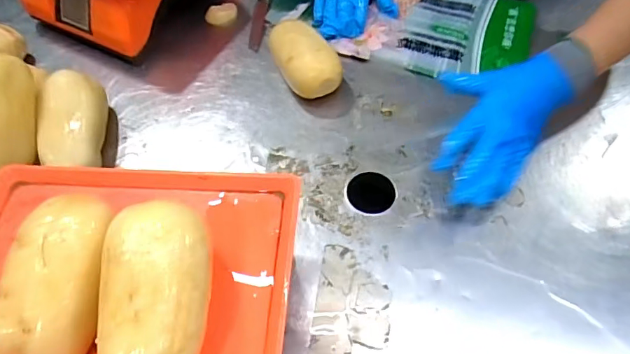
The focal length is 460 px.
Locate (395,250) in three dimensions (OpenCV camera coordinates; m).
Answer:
(0.091, 0.083, 0.522)

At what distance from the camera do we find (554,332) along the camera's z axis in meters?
0.467

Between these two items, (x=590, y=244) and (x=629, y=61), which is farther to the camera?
(x=629, y=61)

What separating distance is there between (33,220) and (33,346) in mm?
95

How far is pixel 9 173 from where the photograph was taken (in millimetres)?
459

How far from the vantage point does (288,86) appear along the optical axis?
0.666m

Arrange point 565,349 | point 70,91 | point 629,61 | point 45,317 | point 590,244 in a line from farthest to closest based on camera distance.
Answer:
1. point 629,61
2. point 70,91
3. point 590,244
4. point 565,349
5. point 45,317

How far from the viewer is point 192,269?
32.9 cm

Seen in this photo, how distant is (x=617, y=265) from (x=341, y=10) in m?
0.503

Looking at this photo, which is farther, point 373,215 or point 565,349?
point 373,215

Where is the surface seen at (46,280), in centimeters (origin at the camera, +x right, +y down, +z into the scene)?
(-19.3, 7.5, 33.1)

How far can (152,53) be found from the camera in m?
0.740

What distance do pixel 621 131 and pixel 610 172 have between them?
72 millimetres

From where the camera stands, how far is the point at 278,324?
1.183ft

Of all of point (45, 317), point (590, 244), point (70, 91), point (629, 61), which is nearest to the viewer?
point (45, 317)

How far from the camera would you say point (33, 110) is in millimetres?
584

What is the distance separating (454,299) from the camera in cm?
48.8

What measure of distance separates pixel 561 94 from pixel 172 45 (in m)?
0.569

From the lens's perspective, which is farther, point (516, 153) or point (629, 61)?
point (629, 61)

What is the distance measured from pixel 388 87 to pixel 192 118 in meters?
0.281

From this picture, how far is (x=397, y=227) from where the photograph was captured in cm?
54.1

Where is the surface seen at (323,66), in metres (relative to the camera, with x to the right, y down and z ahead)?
(0.011, -0.146, 0.611)

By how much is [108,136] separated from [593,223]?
24.61 inches
